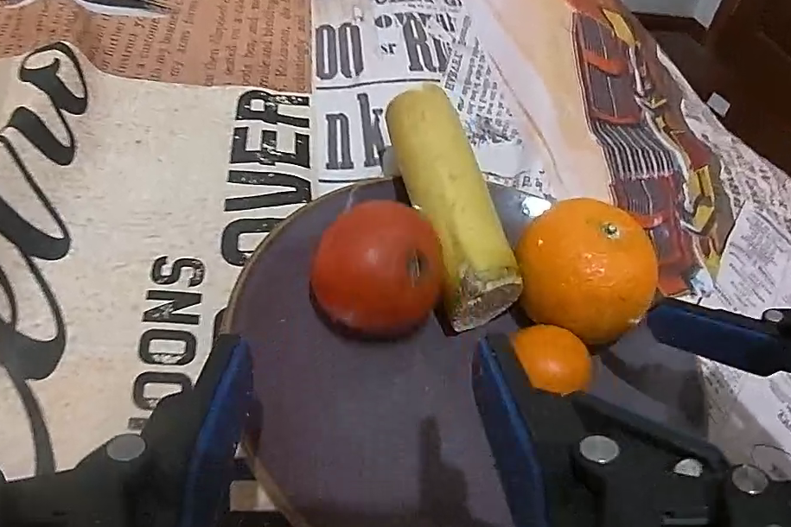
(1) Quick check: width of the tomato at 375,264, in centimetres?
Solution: About 4.6 centimetres.
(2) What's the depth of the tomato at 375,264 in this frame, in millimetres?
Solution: Approximately 175 millimetres.
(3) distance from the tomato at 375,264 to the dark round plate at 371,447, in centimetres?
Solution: That's roughly 6.2 centimetres.
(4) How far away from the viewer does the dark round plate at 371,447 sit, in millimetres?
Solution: 166 millimetres.
